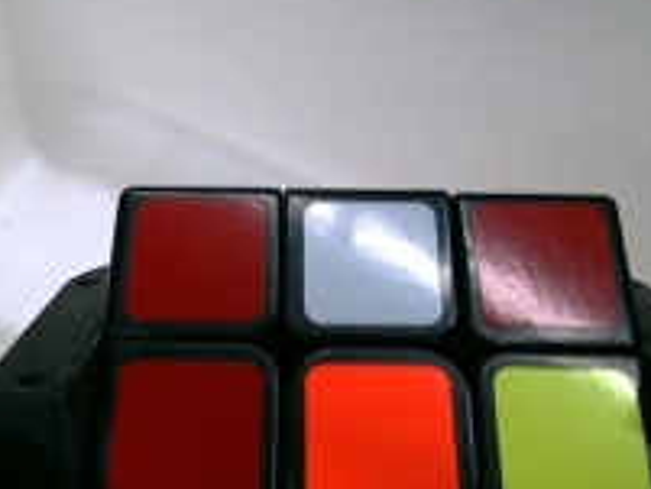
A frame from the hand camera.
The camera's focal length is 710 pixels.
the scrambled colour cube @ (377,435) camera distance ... 74 mm
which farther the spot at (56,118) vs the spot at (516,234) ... The spot at (56,118)
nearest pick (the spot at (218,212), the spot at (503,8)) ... The spot at (218,212)
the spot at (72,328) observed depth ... 80 mm
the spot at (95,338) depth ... 80 mm
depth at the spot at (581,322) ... 82 mm
